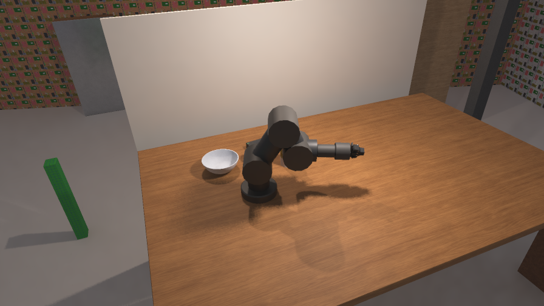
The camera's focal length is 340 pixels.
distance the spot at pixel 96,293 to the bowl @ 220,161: 4 ft
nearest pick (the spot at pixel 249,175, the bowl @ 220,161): The spot at pixel 249,175
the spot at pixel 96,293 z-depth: 6 ft
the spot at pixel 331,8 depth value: 6 ft
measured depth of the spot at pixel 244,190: 4 ft
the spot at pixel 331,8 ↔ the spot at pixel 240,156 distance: 3 ft
